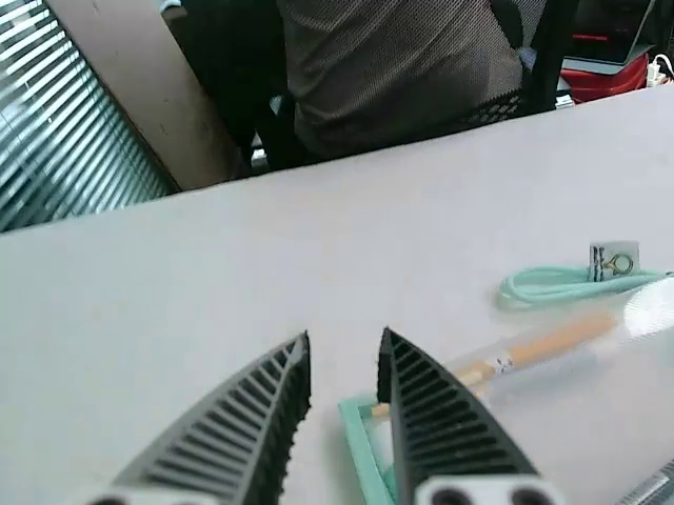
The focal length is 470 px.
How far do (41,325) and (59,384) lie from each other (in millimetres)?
101

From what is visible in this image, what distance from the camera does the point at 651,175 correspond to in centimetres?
34.9

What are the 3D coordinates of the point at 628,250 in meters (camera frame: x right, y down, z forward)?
(0.184, -0.004, 0.301)

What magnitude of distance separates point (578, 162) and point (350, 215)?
0.192 meters

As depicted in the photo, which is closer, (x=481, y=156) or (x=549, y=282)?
(x=549, y=282)

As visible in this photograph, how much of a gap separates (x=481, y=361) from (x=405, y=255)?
11.6cm

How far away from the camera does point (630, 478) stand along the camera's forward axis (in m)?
0.215

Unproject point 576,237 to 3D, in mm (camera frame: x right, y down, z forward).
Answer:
(166, -13, 329)

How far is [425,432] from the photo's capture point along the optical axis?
91mm

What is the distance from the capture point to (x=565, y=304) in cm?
29.3

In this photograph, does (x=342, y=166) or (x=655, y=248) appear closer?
(x=655, y=248)

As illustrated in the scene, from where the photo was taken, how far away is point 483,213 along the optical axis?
37.7 cm

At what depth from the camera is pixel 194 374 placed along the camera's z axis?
351 mm

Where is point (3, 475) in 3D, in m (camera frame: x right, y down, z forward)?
(-0.238, 0.157, 0.337)

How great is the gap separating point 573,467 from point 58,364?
39.7cm

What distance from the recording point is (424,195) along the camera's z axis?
1.370 feet

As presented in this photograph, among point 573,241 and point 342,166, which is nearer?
point 573,241

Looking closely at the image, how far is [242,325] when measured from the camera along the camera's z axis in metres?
0.372

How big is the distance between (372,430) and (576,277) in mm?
163

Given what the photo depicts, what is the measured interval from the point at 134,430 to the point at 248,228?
212 mm

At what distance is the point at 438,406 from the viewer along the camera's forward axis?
0.097m
